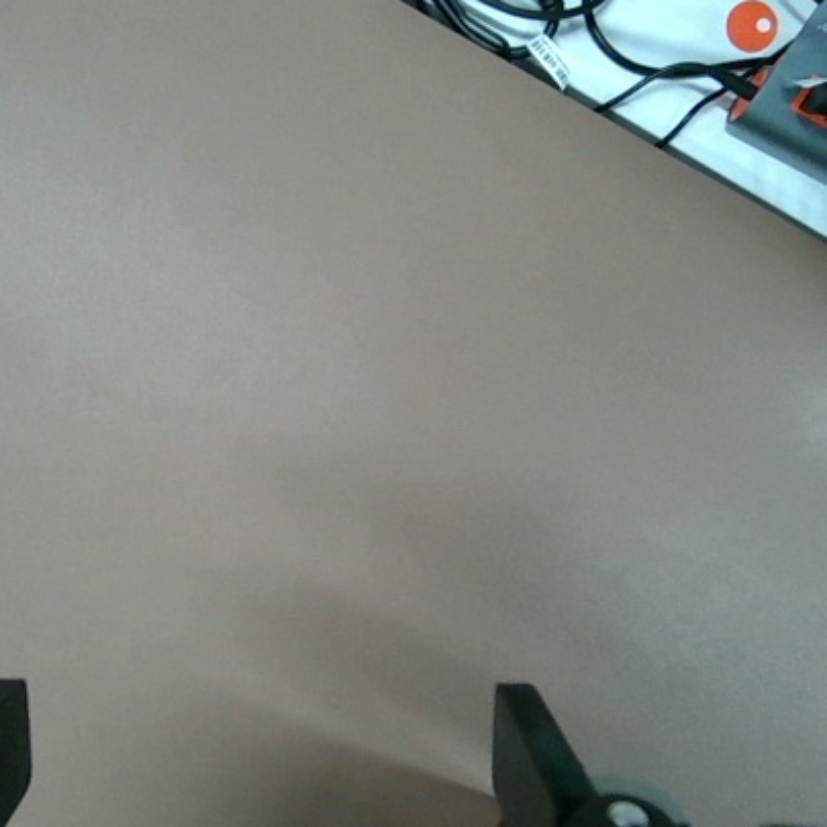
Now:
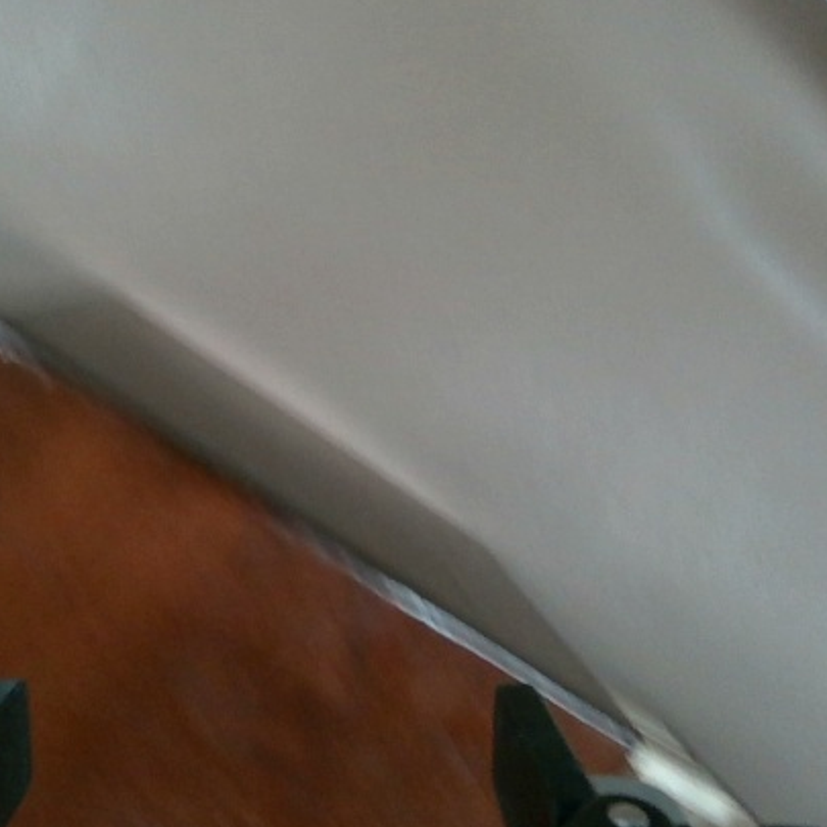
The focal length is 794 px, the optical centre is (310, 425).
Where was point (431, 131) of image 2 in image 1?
[811, 612]
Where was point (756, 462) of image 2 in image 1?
out of view
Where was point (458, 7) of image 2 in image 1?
[821, 495]
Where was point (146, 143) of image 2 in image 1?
[539, 662]
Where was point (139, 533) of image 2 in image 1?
out of view
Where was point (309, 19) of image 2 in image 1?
[682, 527]
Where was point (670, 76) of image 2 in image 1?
out of view
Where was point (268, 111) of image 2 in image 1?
[652, 616]
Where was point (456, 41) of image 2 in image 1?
[823, 526]
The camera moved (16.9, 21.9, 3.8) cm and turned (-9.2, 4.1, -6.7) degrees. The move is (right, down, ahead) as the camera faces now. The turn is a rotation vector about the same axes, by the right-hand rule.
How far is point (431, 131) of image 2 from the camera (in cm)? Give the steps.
In image 1: (811, 612)
Lens distortion: small
With the camera's turn undone = (811, 612) rotated by (9.2, -4.1, 6.7) degrees = (706, 526)
Parallax in y = 526 - 131 = 395 px
Pixels from centre = 526 - 425 = 101 px
Depth = (focal length × move down - pixels from centre × move ahead) / parallax = (794 × 21.9 - 101 × 3.8) / 395 = (17388.6 - 383.8) / 395 = 17004.8 / 395 = 43.1 cm
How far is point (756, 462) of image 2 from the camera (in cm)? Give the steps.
In image 1: out of view, so can't triangulate
Depth ≈ 47.1 cm
